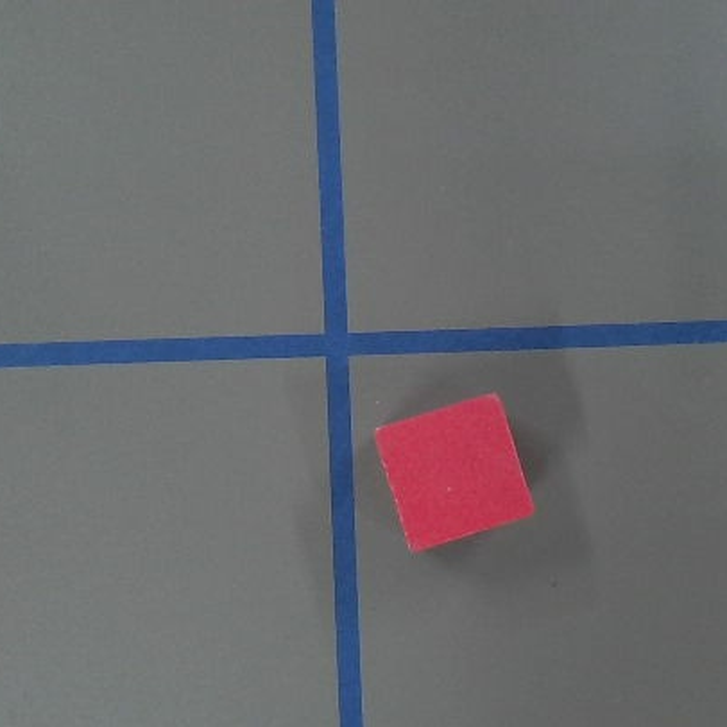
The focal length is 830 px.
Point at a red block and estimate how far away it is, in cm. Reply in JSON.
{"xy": [455, 475], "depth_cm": 31.0}
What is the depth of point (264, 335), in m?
0.356
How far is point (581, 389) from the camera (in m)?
0.364
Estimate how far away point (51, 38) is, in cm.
35.1
